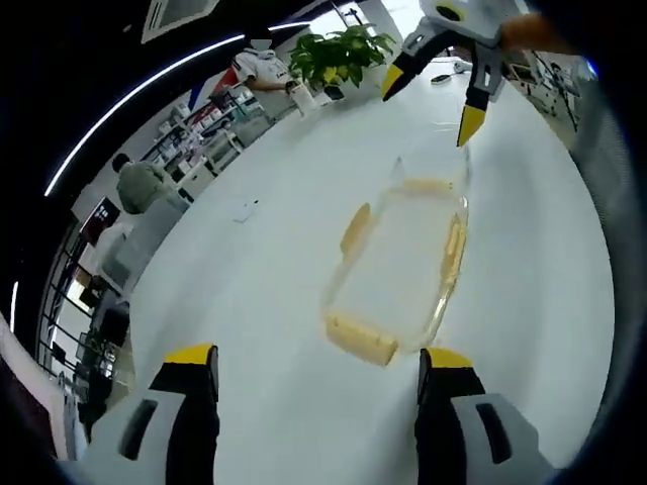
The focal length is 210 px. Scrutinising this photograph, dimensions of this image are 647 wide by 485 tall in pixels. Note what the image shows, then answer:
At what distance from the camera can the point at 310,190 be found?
13.89 inches

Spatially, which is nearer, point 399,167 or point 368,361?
point 368,361

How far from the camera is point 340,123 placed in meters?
0.530

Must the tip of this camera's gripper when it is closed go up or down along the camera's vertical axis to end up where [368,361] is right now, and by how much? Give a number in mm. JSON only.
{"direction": "down", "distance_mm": 37}

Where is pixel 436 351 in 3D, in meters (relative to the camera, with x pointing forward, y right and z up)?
(0.088, 0.059, -0.051)

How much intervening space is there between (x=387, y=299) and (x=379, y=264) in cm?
3.9

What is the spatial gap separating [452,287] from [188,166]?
567.6 centimetres

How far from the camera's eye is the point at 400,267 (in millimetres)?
189

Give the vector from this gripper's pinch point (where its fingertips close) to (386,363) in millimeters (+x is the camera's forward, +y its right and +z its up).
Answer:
(18, 54, -36)

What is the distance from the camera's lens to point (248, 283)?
0.930ft

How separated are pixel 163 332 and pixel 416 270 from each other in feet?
1.511

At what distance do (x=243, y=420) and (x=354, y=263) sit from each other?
207 millimetres

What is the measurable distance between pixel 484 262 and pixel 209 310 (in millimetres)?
356

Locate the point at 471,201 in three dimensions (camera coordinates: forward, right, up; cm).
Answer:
(18.8, 16.8, 5.4)

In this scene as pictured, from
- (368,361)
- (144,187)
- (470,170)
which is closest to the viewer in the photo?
(368,361)

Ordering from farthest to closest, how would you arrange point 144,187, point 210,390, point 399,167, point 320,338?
point 144,187 → point 399,167 → point 320,338 → point 210,390

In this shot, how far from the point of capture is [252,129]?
2384 millimetres

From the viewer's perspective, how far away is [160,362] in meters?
0.280

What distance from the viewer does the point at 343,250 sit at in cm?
19.9

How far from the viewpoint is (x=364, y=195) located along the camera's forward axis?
278 millimetres

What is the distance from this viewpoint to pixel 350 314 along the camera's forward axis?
0.185 m

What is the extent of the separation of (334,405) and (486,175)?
30.0 centimetres

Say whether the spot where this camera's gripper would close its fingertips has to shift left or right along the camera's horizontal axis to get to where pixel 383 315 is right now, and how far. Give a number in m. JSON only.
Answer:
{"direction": "right", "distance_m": 0.057}

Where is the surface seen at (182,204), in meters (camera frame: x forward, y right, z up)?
(1.984, -1.520, 0.508)

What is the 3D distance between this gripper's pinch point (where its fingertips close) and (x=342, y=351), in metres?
0.059

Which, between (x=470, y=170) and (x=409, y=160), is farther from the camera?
(x=409, y=160)

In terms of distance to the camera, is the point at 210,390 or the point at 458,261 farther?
the point at 458,261
